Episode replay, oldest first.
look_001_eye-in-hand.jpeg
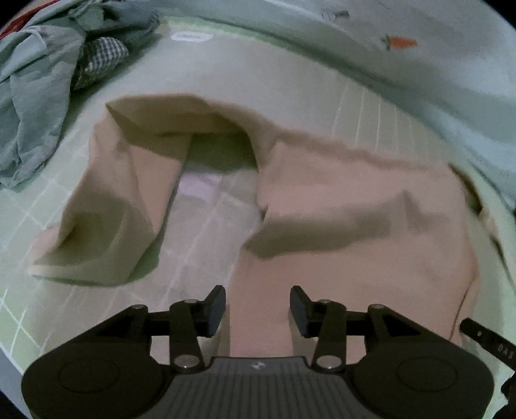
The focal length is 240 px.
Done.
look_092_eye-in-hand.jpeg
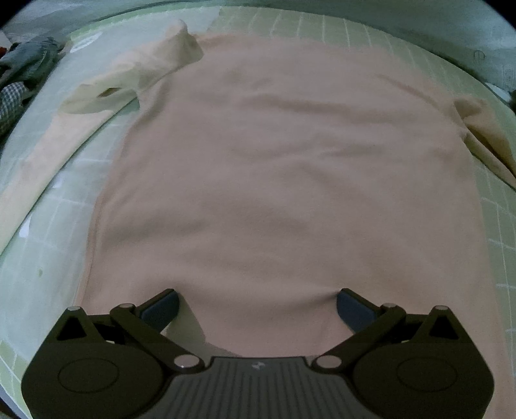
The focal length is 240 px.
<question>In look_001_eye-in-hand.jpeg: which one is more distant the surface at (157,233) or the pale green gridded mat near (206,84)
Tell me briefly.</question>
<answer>The pale green gridded mat near (206,84) is the more distant one.</answer>
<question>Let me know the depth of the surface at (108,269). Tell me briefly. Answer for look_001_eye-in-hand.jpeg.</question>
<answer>It's roughly 15.0 centimetres from the lens.</answer>
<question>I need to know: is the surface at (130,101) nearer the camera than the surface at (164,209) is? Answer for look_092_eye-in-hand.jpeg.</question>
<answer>No.</answer>
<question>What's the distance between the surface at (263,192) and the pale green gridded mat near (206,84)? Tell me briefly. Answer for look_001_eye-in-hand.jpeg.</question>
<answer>It's about 19.9 centimetres.</answer>
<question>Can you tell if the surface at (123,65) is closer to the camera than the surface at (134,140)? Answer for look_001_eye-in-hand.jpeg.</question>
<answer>No.</answer>
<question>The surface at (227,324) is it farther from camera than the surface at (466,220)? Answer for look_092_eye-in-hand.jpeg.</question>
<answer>No.</answer>
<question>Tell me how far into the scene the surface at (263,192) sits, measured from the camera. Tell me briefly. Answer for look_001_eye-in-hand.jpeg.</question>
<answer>21.6 centimetres from the camera.</answer>
